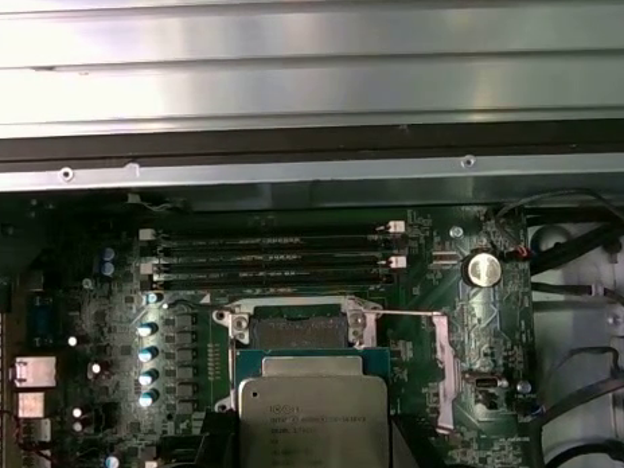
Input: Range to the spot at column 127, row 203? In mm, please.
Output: 320 millimeters
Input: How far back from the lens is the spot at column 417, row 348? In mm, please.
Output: 326 millimeters
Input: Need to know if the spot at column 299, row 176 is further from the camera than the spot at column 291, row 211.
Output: No
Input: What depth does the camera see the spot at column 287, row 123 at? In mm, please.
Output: 345 millimeters
